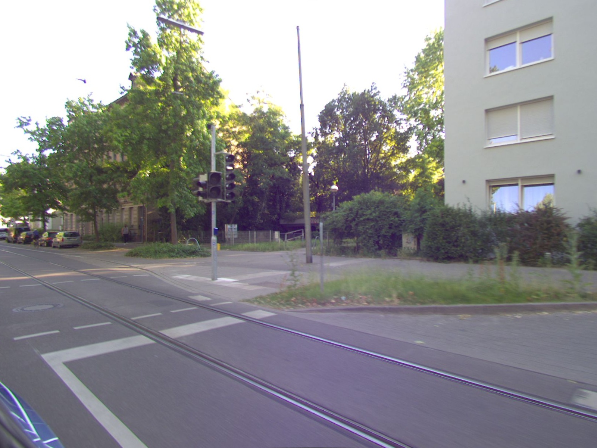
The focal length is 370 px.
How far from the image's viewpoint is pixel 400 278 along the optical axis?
285 inches

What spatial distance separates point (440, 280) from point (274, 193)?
35.7 metres

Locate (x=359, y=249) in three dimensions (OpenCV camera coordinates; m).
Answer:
(3.19, 1.30, 19.12)

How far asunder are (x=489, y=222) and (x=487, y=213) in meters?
0.34

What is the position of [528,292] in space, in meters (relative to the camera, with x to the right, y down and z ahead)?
(4.23, 1.22, 6.67)

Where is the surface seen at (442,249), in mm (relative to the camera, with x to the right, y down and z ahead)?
(5563, 969, 14100)

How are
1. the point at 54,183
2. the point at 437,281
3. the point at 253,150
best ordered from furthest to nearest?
the point at 54,183 → the point at 253,150 → the point at 437,281

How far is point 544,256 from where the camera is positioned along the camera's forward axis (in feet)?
39.5

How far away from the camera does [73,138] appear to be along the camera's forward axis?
28.0 metres

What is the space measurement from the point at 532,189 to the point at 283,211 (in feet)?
98.1

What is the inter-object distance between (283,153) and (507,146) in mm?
26396

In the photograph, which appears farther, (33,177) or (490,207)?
(33,177)

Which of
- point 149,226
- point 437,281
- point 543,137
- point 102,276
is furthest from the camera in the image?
point 149,226

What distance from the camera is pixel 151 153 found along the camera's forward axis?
72.1ft

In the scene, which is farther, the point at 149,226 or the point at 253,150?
the point at 149,226

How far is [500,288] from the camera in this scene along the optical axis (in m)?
6.88

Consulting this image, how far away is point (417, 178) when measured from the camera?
43.6 metres

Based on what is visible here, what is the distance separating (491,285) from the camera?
274 inches

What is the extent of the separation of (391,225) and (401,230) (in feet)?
1.68

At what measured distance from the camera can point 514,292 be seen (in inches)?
264

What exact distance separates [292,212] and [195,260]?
26655 mm

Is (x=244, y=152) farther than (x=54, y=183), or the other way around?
(x=54, y=183)

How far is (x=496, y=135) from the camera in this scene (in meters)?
14.6
